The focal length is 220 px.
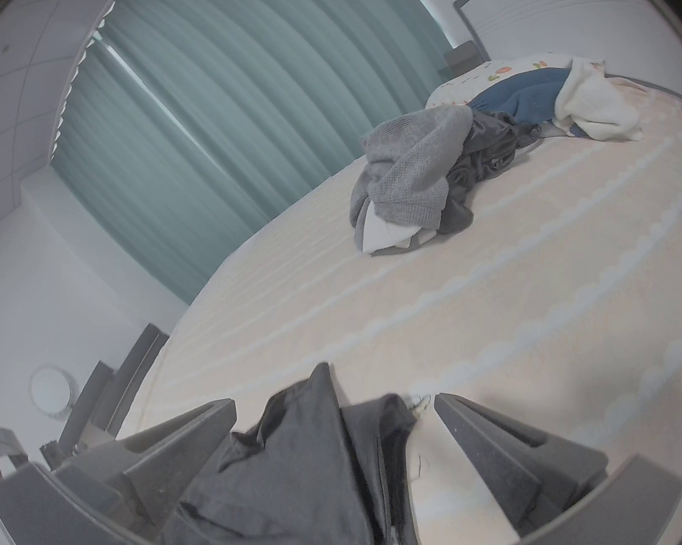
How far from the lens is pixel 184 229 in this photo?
164.9 cm

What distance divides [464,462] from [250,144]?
1.685 meters

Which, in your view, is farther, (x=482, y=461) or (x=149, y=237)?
(x=149, y=237)

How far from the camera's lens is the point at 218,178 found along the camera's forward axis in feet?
4.636

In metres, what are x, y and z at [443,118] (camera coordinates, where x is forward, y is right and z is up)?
(0.234, 0.132, 0.199)

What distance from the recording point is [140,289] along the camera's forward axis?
1756 millimetres

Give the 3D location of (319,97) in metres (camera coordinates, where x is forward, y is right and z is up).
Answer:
(1.122, -0.115, 1.063)

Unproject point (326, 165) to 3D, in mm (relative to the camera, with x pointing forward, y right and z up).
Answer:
(1380, -88, 715)

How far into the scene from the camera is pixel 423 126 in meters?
0.253

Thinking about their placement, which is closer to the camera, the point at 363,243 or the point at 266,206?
the point at 363,243

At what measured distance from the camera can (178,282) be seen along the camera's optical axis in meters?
2.027

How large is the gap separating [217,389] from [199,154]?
1665 mm

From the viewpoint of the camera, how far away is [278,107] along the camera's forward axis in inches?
45.20

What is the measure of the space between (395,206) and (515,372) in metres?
0.190

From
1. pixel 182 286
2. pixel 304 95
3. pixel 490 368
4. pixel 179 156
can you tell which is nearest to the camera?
pixel 490 368

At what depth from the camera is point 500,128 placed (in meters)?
0.216

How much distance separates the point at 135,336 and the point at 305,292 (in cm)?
246.4

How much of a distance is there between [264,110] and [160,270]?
75.76 inches

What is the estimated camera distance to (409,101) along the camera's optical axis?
113.7 centimetres

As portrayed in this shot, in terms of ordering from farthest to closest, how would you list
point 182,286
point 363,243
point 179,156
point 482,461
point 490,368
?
point 182,286 > point 179,156 > point 363,243 > point 490,368 > point 482,461

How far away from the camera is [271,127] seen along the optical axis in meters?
1.225

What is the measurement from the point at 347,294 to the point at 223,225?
1735mm

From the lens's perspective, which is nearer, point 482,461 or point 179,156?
point 482,461
